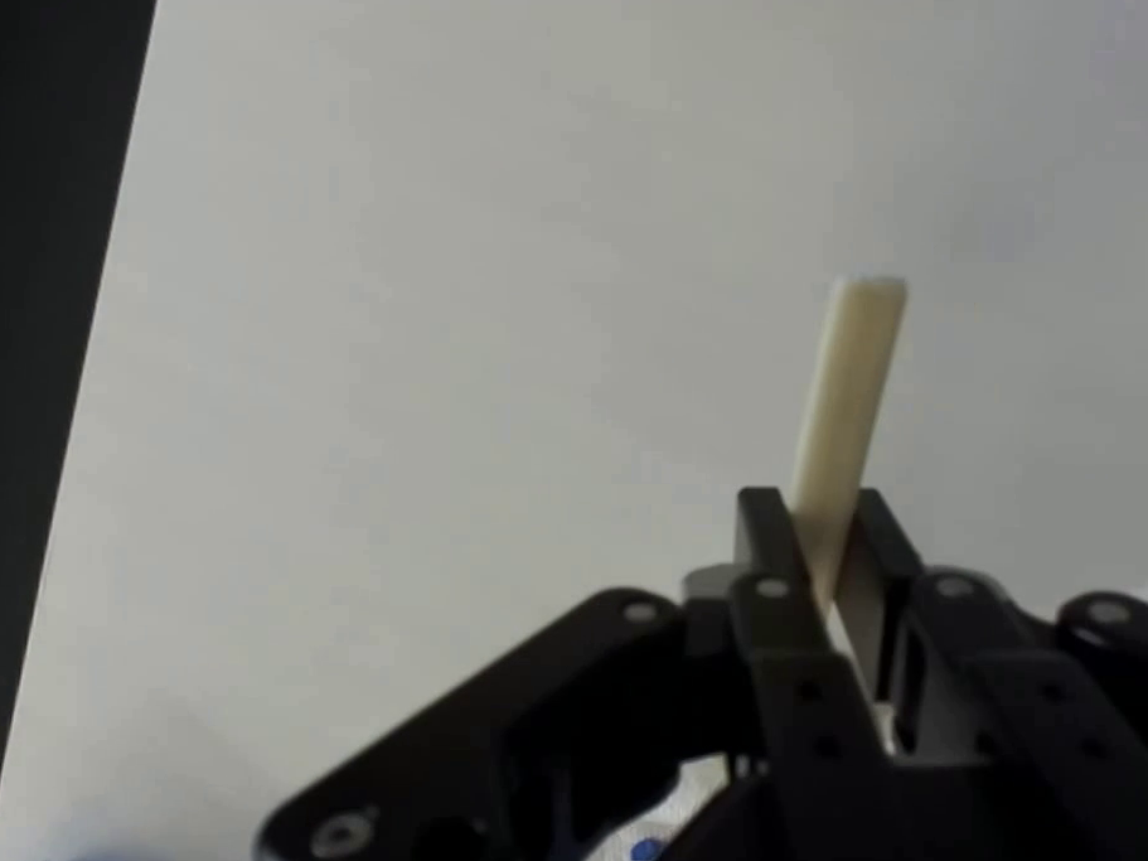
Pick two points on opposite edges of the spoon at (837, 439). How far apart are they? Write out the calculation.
Physical span ≈ 1.1 cm
Endpoints: (802, 431), (868, 447)
Apparent span = √((868 − 802)² + (447 − 431)²) = 68 px
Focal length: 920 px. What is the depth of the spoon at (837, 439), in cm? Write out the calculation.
Distance from the camera = focal length × physical span / apparent span = 920 × 1.1 / 68 = 14.9 cm
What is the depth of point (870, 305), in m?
0.140
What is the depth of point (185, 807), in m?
0.267
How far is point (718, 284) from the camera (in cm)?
20.7
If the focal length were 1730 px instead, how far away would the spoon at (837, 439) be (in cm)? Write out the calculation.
Distance from the camera = focal length × physical span / apparent span = 1730 × 1.1 / 68 = 28.0 cm
